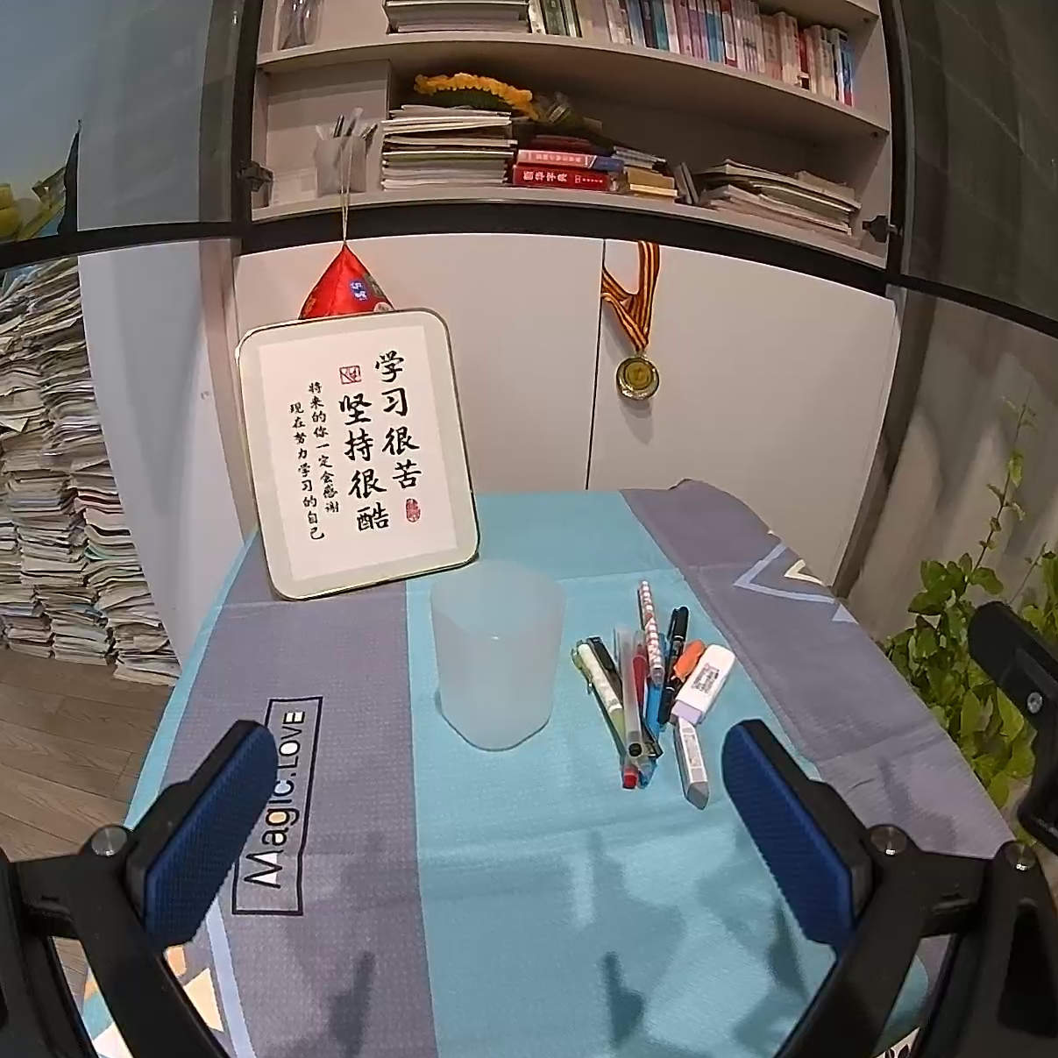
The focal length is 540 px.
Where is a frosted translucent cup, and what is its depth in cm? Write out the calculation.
Location: (497, 614)
Opposite edges: (497, 561), (497, 749)
Span in the image = 749 - 561 = 188 px
Physical span ≈ 11.5 cm
Depth = focal length * physical span / span in the image = 540 * 11.5 / 188 = 33.0 cm
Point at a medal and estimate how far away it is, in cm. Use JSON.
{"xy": [638, 378], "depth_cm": 70.9}
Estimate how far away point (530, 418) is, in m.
0.754
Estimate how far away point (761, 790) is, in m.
0.087
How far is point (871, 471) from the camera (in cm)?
81.5
